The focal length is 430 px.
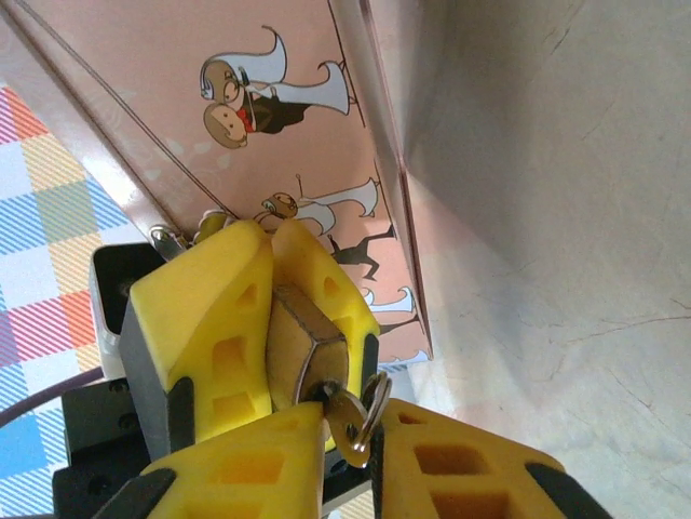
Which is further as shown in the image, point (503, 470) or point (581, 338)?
point (581, 338)

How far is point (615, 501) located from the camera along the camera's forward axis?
0.507 ft

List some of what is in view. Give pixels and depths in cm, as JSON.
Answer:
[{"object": "brass padlock", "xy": [303, 346], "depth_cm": 8.9}, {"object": "small silvery key", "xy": [351, 416], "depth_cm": 8.2}]

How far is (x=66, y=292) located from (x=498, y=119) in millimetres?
735

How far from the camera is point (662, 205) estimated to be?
101mm

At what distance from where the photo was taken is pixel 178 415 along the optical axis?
9.0 centimetres

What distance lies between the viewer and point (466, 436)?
0.071 metres

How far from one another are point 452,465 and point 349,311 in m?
0.047

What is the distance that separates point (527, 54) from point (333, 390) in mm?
123

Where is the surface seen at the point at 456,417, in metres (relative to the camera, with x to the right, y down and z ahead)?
(0.106, 0.143, 0.386)

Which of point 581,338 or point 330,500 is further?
point 581,338

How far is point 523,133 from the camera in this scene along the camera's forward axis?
6.01 inches

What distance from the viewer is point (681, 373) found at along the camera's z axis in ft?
0.355

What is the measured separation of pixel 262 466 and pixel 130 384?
67 mm

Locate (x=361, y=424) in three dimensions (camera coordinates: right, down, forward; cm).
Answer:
(0.4, 3.1, 7.9)

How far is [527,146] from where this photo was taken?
0.152 meters

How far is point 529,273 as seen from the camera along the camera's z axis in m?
0.175
